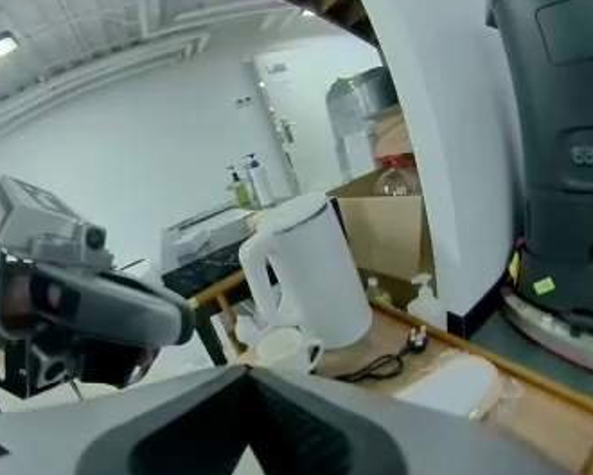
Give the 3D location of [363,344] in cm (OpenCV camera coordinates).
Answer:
(12.5, 19.3, 47.6)

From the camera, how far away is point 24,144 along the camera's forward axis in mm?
2092

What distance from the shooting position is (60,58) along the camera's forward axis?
1.879m

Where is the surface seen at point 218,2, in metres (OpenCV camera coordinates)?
(-0.717, -2.420, 2.200)

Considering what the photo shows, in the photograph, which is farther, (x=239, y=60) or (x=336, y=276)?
(x=239, y=60)

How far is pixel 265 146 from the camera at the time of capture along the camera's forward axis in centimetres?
331.2

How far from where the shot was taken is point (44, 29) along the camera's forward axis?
134.9cm

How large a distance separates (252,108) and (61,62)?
2.287 metres

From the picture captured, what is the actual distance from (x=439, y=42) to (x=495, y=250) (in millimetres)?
648

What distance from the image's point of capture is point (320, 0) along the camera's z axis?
192.5 centimetres

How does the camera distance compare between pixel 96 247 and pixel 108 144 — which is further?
pixel 108 144

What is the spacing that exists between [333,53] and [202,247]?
155.20 inches

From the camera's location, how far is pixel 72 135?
234.7 cm

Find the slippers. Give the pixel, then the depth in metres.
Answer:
[469, 387], 0.292 metres

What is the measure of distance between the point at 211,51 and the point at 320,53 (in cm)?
151.9

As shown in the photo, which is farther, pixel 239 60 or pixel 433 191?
pixel 239 60

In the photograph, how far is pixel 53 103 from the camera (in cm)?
205.4

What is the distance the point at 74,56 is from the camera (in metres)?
1.984
